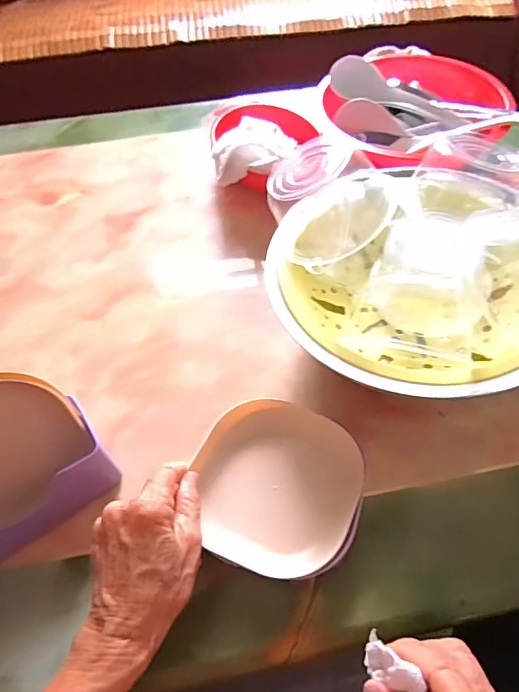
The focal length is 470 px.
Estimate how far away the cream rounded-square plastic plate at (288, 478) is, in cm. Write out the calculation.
Endpoints: (277, 399), (277, 579)
Real span ≈ 14.1 cm
Span in the image = 579 − 399 = 180 px
Depth = focal length × real span ÷ span in the image = 470 × 14.1 ÷ 180 = 36.8 cm
